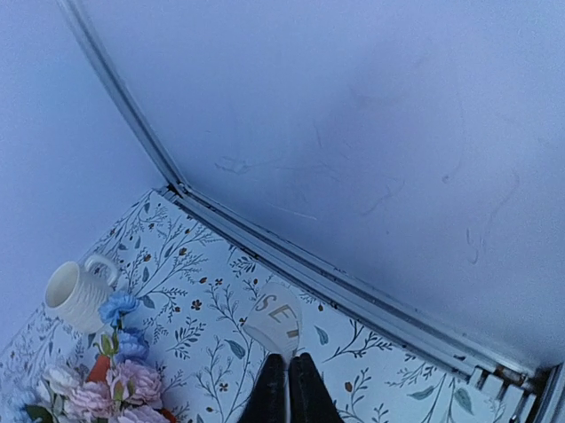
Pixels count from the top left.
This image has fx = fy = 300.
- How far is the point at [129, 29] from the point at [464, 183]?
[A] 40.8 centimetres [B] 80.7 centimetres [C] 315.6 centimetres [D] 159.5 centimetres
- [A] 40.8 centimetres
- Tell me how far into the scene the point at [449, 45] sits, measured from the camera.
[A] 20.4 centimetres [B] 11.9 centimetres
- [B] 11.9 centimetres
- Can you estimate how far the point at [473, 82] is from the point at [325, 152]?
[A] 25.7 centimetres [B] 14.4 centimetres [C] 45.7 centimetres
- [B] 14.4 centimetres
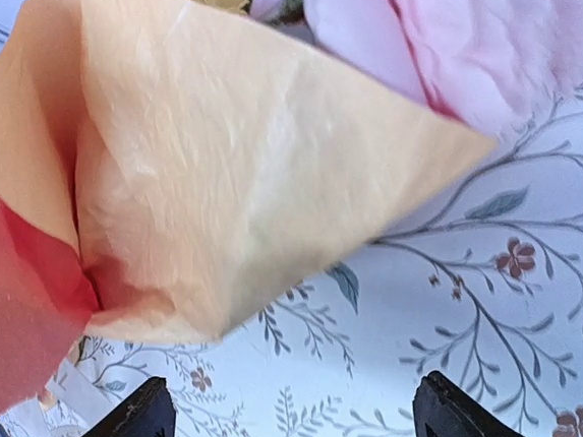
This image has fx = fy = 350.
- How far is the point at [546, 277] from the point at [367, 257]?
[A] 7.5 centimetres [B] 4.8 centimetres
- [A] 7.5 centimetres
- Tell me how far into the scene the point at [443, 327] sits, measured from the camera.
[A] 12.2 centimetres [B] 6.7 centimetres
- [A] 12.2 centimetres
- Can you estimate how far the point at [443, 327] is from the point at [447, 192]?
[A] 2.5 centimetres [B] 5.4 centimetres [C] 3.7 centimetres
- [B] 5.4 centimetres
